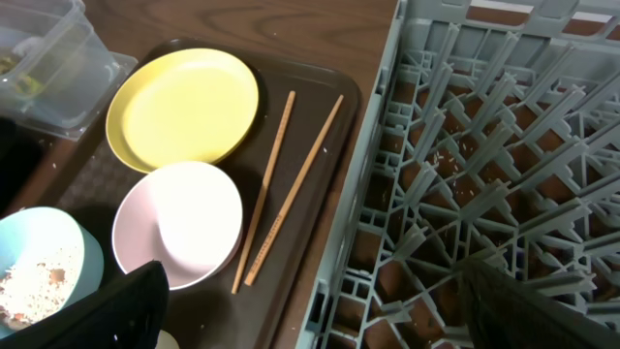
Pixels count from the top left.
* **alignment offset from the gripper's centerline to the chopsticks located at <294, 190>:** 0.6 in left, then 3.3 in down
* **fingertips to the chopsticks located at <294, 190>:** 9.5 in
